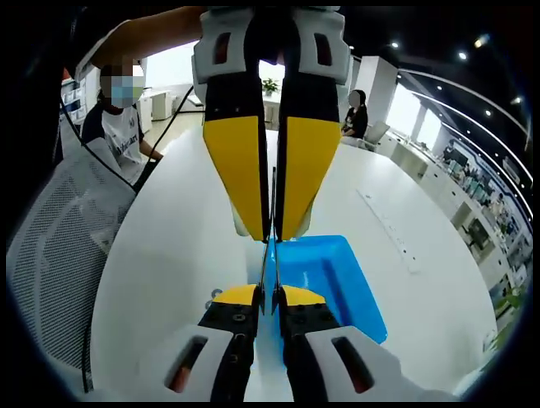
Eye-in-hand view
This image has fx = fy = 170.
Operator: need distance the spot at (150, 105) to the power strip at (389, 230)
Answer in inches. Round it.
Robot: 162
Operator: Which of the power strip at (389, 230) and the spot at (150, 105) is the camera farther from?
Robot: spot at (150, 105)
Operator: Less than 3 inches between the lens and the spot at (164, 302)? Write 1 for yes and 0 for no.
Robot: 0
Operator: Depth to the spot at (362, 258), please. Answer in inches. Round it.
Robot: 11
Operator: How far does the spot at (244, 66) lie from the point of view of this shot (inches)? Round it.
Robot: 2
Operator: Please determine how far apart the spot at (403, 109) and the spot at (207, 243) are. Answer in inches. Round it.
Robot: 196
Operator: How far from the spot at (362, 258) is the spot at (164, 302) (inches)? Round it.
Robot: 13
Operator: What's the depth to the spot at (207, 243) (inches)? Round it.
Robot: 10
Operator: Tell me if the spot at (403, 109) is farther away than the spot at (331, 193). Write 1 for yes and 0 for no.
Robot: 1
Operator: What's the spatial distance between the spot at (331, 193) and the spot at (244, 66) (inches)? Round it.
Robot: 16
